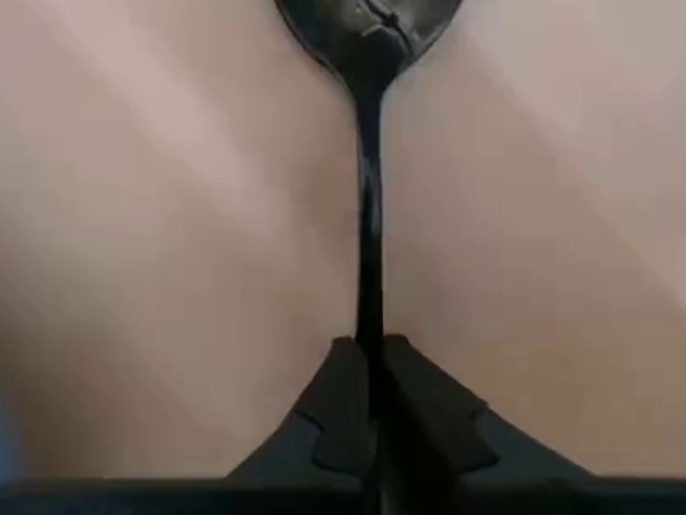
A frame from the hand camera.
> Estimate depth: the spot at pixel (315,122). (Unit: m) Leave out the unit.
0.103
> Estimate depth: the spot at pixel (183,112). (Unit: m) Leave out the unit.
0.099
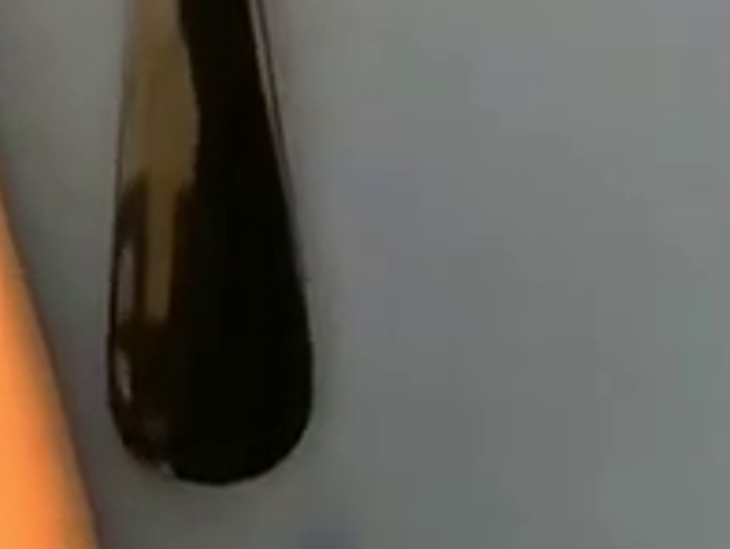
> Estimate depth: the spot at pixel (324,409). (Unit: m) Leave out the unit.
0.099
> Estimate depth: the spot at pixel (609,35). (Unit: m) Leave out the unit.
0.093
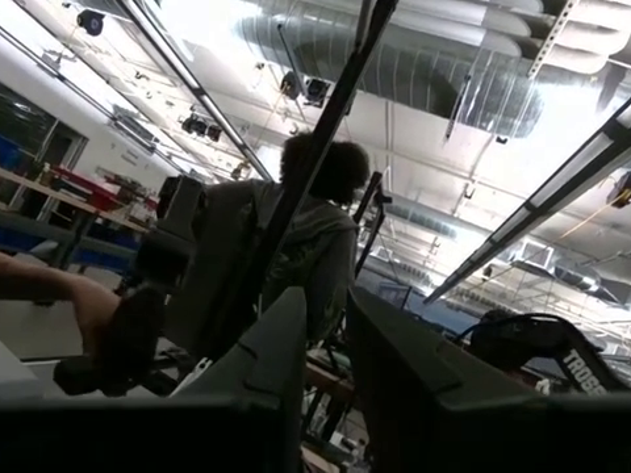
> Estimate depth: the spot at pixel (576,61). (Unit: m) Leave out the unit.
2.037
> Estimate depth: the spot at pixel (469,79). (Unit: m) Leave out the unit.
2.449
